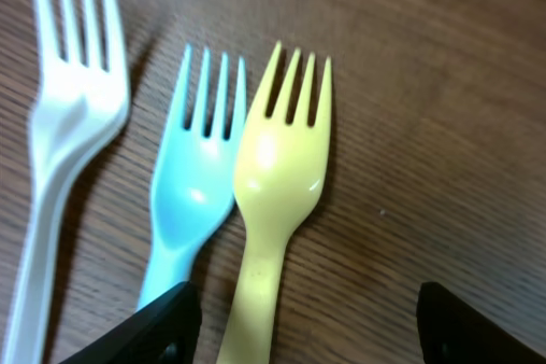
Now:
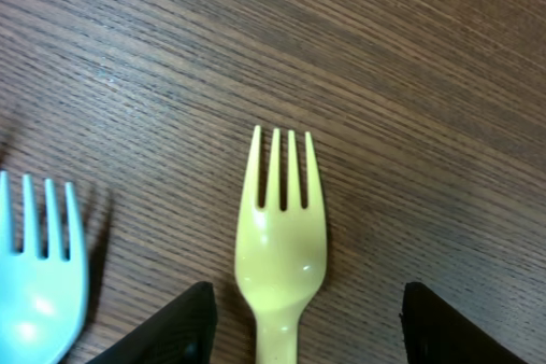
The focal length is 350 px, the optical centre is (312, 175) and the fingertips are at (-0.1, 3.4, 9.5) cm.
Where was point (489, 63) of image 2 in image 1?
out of view
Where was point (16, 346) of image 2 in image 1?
[193, 205]
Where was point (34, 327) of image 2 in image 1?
[203, 195]
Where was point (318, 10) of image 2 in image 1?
out of view
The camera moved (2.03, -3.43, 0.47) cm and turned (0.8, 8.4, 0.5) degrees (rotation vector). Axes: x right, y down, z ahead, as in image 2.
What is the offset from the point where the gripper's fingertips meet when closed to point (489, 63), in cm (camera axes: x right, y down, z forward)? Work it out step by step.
Match in image 1: out of view, so can't triangulate
Depth by eye ~ 12.1 cm
Right of the camera = (x - centre x) * depth / focal length = (489 - 312) * 12.1 / 350 = 6.1 cm
Down from the camera = (y - centre y) * depth / focal length = (63 - 175) * 12.1 / 350 = -3.9 cm
From the fingertips = (right, down, depth) - fingertips = (6.1, -3.9, 12.1) - (-0.1, 3.4, 9.5) = (6.2, -7.3, 2.6) cm
Between the fingers? no
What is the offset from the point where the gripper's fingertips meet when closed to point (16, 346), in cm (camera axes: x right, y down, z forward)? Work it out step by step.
Match in image 1: (193, 205)
Lens distortion: small
Without the rotation = (193, 205) rotated by (-0.8, -8.4, -0.5) degrees = (132, 213)
Disparity in y = 213 - 346 = -133 px
Pixels from centre = 213 - 175 = 38 px
Depth = (focal length * move down - pixels from centre * move ahead) / disparity = (350 * (-3.43) - 38 * 0.47) / (-133) = (-1200.5 - 17.86) / (-133) = -1218.36 / (-133) = 9.2 cm
Right of the camera = (x - centre x) * depth / focal length = (16 - 312) * 9.2 / 350 = -7.8 cm
Down from the camera = (y - centre y) * depth / focal length = (346 - 175) * 9.2 / 350 = 4.5 cm
From the fingertips = (right, down, depth) - fingertips = (-7.8, 4.5, 9.2) - (-0.1, 3.4, 9.5) = (-7.7, 1.1, -0.3) cm
Between the fingers? no
